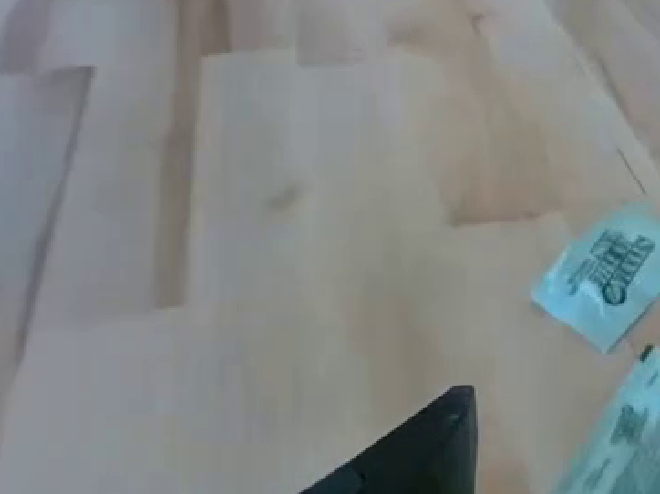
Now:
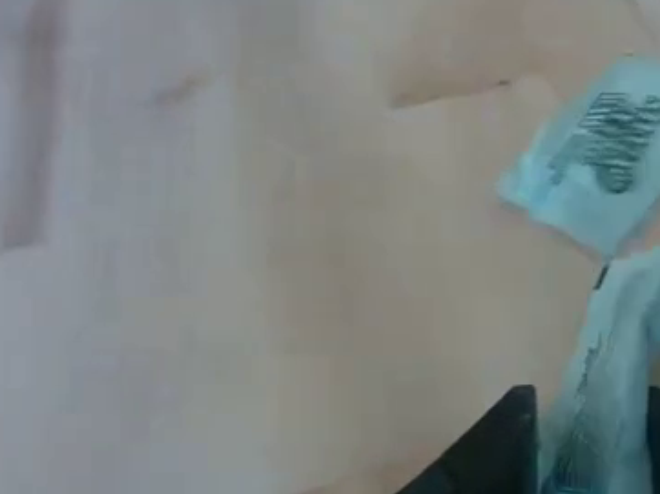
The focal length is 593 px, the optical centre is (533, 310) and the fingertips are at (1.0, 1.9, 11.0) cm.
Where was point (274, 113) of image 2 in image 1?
[359, 221]
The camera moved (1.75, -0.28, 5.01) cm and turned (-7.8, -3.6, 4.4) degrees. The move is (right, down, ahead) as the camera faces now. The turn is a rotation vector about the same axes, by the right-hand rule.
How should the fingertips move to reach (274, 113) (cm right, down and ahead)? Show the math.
Same point in image 1: (359, 221)
Lens distortion: small
Corrected for the turn = (359, 221) rotated by (7.8, 3.6, -4.4) degrees = (385, 151)
Shift in x = 385 - 274 = 111 px
Pixels from centre = 385 - 533 = -148 px
Depth = (focal length * move right - pixels from centre * move ahead) / shift = (593 * 1.75 - (-148) * 5.01) / 111 = (1037.75 - (-741.48)) / 111 = 1779.23 / 111 = 16.0 cm
Right of the camera = (x - centre x) * depth / focal length = (274 - 533) * 16.0 / 593 = -7.0 cm
Down from the camera = (y - centre y) * depth / focal length = (113 - 310) * 16.0 / 593 = -5.3 cm
Offset = (right, down, depth) - fingertips = (-7.0, -5.3, 16.0) - (1.0, 1.9, 11.0) = (-8.0, -7.2, 5.0) cm
Between the fingers? no
